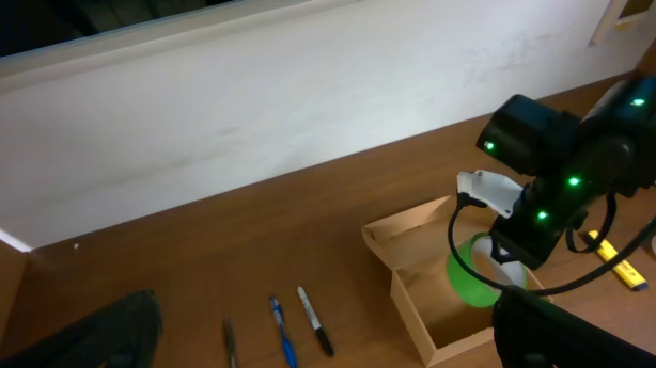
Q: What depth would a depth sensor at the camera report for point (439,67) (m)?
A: 0.741
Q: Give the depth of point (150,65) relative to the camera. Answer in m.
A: 0.572
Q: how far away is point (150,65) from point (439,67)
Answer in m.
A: 0.563
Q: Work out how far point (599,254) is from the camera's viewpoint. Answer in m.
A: 0.623
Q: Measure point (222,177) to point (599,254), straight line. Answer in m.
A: 0.771
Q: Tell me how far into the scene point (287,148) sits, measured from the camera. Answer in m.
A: 0.789
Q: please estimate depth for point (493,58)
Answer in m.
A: 0.764
